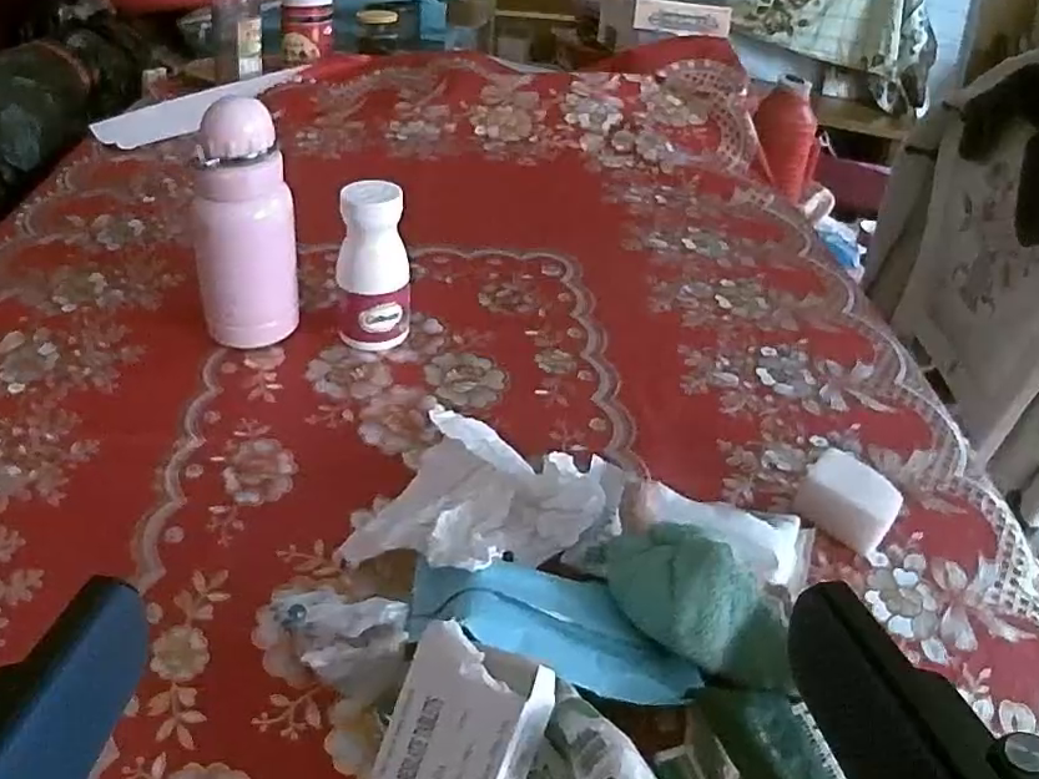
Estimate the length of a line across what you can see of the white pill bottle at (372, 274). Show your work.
True size ≈ 11.5 cm
Endpoints: (372, 180), (372, 352)
Size in pixels = 352 − 180 = 172 px
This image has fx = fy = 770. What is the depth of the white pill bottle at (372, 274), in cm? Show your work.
Depth = focal length × true size ÷ size in pixels = 770 × 11.5 ÷ 172 = 51.5 cm
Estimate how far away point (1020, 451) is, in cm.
84.0
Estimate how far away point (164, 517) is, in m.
0.387
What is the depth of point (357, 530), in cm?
38.1
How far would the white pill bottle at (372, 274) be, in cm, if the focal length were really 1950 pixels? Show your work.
Depth = focal length × true size ÷ size in pixels = 1950 × 11.5 ÷ 172 = 130.4 cm
